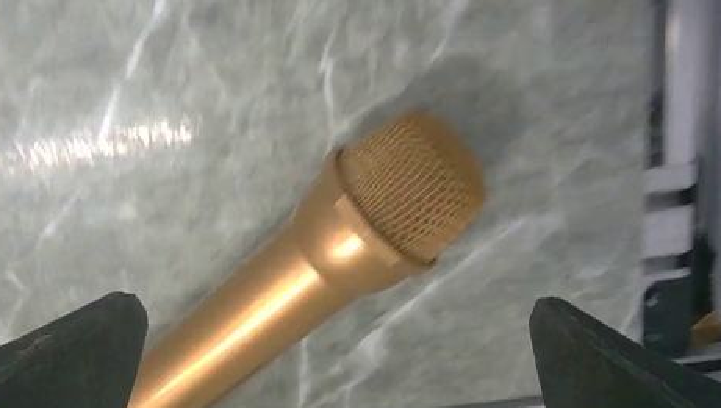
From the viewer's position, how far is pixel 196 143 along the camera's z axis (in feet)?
0.784

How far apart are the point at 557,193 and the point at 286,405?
0.475 feet

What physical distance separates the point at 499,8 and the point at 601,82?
44mm

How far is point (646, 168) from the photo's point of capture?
0.799 feet

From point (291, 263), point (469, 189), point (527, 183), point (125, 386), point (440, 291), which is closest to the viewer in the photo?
point (125, 386)

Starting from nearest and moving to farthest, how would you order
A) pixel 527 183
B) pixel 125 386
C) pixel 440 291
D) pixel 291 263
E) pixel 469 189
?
pixel 125 386, pixel 469 189, pixel 291 263, pixel 527 183, pixel 440 291

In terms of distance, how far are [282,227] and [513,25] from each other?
0.354 feet

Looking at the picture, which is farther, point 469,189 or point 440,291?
point 440,291

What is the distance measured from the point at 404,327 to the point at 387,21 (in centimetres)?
12.1

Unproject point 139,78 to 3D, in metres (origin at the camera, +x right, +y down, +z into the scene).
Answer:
(-0.074, -0.042, 0.229)

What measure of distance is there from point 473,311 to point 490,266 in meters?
0.022

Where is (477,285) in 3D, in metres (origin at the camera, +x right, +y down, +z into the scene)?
(0.046, 0.032, 0.264)

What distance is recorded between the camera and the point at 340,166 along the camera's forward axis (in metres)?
0.212

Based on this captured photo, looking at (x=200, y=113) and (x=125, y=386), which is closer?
(x=125, y=386)

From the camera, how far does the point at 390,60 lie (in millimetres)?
226

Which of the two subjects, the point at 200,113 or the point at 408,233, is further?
the point at 200,113

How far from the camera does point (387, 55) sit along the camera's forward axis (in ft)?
0.740

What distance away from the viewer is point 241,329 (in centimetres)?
23.3

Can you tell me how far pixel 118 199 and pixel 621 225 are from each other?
18.7 cm

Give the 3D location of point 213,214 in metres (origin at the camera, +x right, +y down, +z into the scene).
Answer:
(-0.054, 0.004, 0.251)

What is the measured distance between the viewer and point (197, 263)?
26.0 centimetres

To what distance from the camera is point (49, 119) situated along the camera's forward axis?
0.235 meters

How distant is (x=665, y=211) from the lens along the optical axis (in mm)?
267
